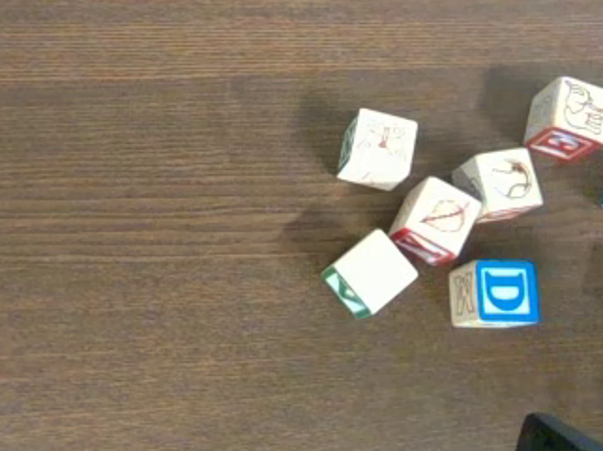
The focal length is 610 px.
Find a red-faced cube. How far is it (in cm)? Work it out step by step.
Pixel: (570, 105)
Edges: (559, 157), (578, 81)
Size in the image = √((578 - 559)² + (157 - 81)²) = 78 px
Actual size ≈ 4.1 cm
Depth = focal length × actual size / size in the image = 610 × 4.1 / 78 = 32.1 cm
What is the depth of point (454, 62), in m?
0.355
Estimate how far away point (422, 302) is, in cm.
32.0
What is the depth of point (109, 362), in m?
0.305
